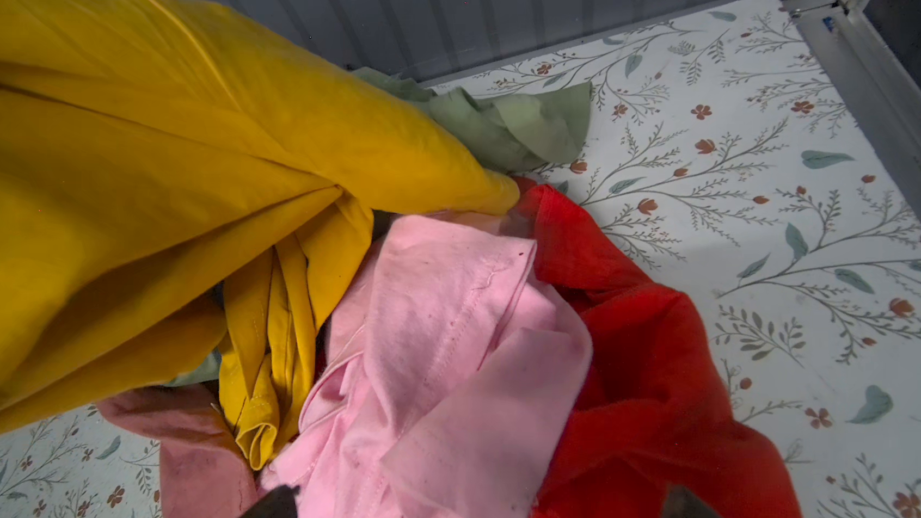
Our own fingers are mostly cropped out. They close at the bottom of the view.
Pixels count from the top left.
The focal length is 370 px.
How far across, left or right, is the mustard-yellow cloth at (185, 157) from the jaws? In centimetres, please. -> 12.1 centimetres to the left
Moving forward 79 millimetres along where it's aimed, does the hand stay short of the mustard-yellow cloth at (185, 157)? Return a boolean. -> true
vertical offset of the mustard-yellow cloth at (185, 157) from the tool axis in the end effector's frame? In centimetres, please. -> 6.8 centimetres up
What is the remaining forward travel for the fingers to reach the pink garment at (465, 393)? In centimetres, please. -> 5.4 centimetres
